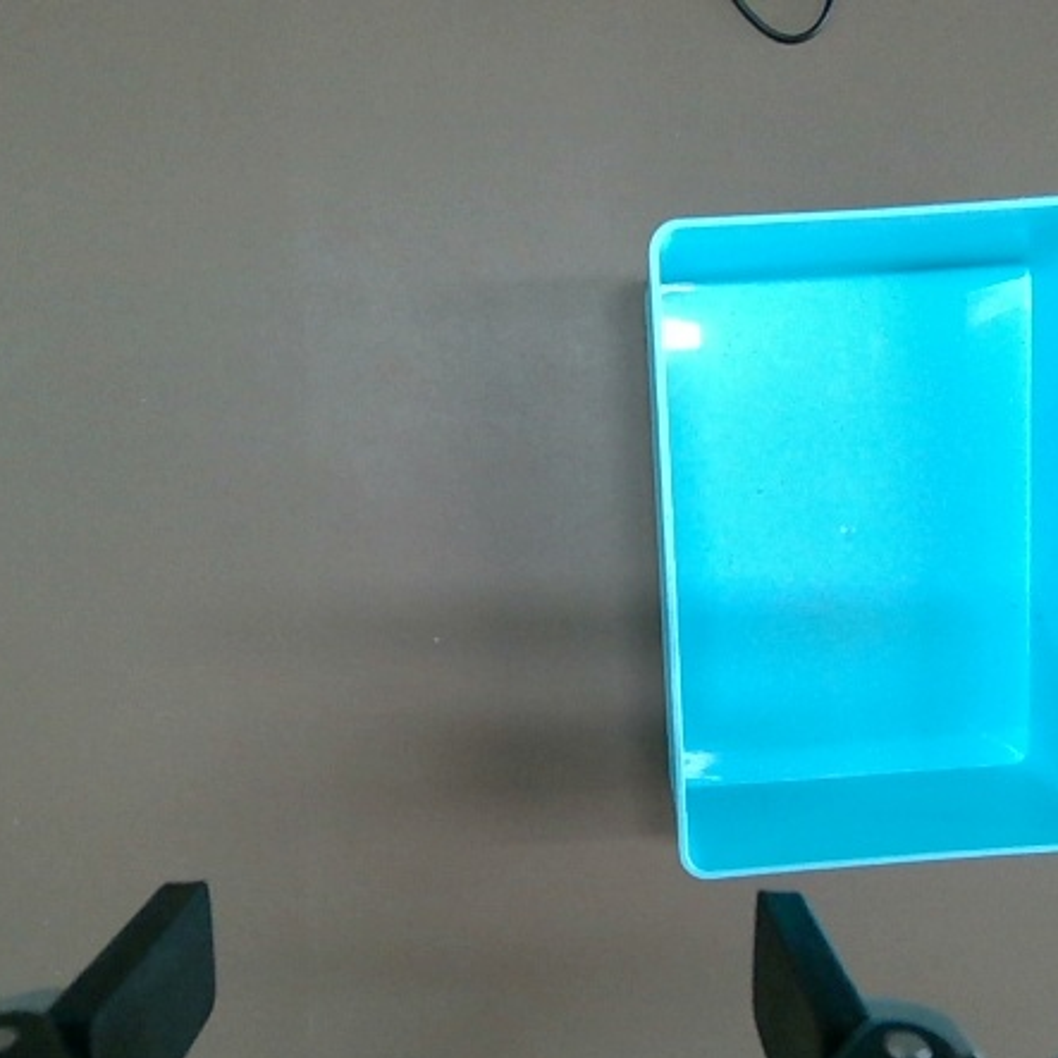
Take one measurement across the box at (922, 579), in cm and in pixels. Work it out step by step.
Real span ≈ 32.6 cm
Opposite edges: (901, 209), (939, 858)
Span in pixels = √((939 − 901)² + (858 − 209)²) = 650 px
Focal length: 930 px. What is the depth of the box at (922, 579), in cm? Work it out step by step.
Depth = focal length × real span ÷ span in pixels = 930 × 32.6 ÷ 650 = 46.6 cm
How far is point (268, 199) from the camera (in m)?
0.515
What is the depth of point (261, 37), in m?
0.504
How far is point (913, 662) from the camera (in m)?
0.557
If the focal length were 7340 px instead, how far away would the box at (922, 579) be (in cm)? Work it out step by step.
Depth = focal length × real span ÷ span in pixels = 7340 × 32.6 ÷ 650 = 368.1 cm
